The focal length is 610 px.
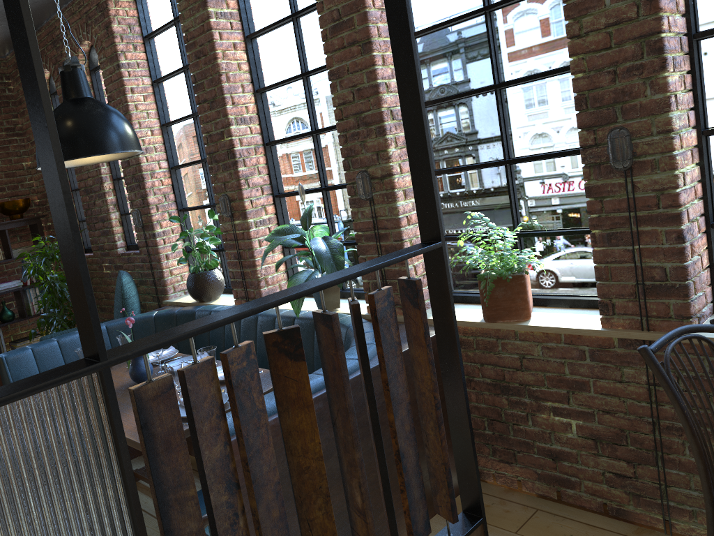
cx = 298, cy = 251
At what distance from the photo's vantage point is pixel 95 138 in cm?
288

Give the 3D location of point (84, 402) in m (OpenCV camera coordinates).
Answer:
(-0.26, 0.18, 0.75)

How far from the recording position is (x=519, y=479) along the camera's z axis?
2.83 m

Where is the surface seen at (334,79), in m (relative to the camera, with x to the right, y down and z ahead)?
(0.18, -0.87, 3.12)

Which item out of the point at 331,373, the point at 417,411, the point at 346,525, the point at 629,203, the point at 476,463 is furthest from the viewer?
the point at 417,411

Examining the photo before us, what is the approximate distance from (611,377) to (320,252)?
4.77ft

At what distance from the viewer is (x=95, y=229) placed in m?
5.60

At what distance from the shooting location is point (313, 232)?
3708 mm

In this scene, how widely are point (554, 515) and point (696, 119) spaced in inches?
66.1

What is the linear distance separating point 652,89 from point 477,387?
4.81ft

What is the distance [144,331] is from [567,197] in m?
2.92

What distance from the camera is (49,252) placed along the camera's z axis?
17.6ft

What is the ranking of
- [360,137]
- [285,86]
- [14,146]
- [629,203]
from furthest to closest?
[14,146]
[285,86]
[360,137]
[629,203]

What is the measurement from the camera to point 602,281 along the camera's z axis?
235 centimetres

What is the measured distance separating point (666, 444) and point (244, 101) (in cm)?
289

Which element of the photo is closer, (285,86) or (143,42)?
(285,86)

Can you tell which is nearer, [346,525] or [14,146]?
[346,525]

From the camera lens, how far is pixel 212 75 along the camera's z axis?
12.6ft

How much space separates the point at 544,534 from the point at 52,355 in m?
3.07

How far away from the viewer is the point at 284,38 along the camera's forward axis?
12.2 feet

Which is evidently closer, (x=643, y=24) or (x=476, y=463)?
(x=476, y=463)

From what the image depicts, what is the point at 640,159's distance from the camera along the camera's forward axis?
2156 millimetres

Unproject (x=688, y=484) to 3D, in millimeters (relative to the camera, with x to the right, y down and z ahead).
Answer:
(1443, 856, 2271)
